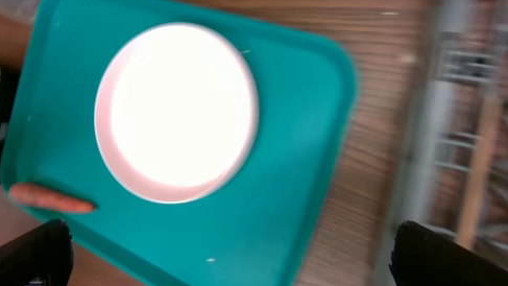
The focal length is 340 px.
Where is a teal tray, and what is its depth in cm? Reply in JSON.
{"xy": [215, 248], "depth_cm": 35.6}
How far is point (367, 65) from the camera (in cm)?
30.8
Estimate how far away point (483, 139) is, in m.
0.250
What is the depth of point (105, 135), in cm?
40.2
